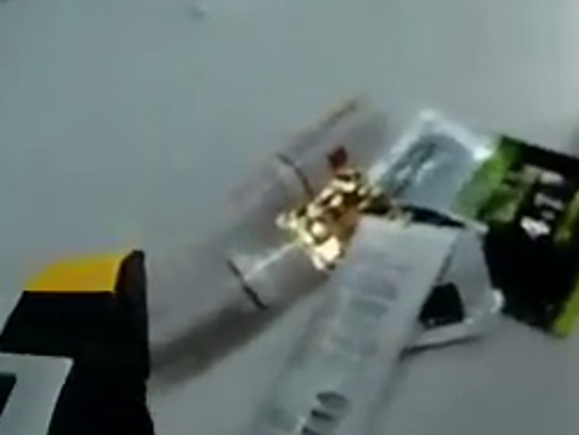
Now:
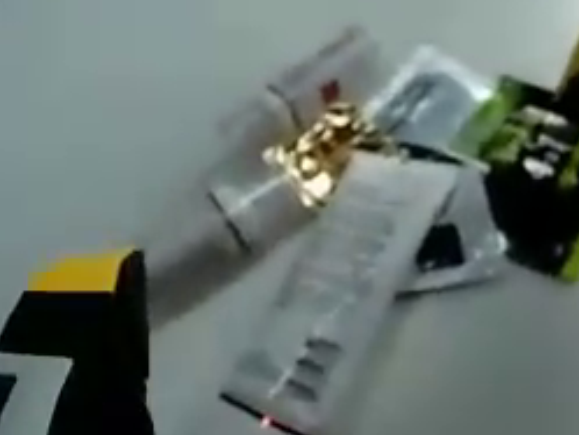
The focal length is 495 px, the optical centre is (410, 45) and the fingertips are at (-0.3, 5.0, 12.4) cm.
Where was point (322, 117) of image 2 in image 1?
[330, 183]
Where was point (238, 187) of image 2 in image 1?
[253, 253]
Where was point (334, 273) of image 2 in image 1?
[344, 332]
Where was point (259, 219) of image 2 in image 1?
[274, 283]
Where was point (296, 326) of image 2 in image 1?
[309, 381]
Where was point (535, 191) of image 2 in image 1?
[532, 250]
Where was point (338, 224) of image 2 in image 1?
[347, 286]
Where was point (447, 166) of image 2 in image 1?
[449, 228]
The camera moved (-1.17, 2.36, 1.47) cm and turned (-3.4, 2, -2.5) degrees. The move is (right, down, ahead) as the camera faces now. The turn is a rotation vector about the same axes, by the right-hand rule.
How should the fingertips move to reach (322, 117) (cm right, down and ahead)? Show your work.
Same point in image 1: (330, 183)
Lens distortion: too large to triangulate
Estimated depth ~ 29.3 cm
Right of the camera ~ -5.4 cm
Down from the camera ~ 4.3 cm
From the fingertips = (right, down, depth) - fingertips = (-5.4, 4.3, 29.3) - (-0.3, 5.0, 12.4) = (-5.1, -0.7, 16.9) cm
Would closing now pinch that exact spot? no
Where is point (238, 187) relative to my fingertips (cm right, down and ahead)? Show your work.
Same point in image 1: (253, 253)
Lens distortion: too large to triangulate
Estimated depth ~ 23.2 cm
Right of the camera ~ -8.7 cm
Down from the camera ~ 7.1 cm
From the fingertips = (right, down, depth) - fingertips = (-8.7, 7.1, 23.2) - (-0.3, 5.0, 12.4) = (-8.4, 2.1, 10.8) cm
Would closing now pinch that exact spot? no
